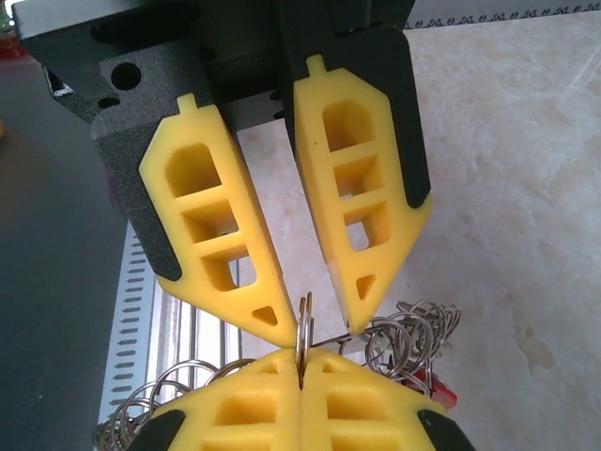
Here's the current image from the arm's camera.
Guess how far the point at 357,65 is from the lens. In camera coordinates, the point at 357,65 has a depth of 8.0 cm.
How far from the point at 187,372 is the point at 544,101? The distance separating the point at 544,101 and the point at 187,372 is roughly 56.8 cm.
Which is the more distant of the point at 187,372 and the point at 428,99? Of the point at 187,372 and the point at 428,99, the one sitting further away is the point at 428,99.
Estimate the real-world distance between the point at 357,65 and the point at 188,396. The straight-line distance between the point at 357,65 and the point at 188,396 is 7.5 cm.
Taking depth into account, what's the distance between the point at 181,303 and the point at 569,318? distance from the point at 181,303 to the point at 569,318 is roughly 38.9 cm
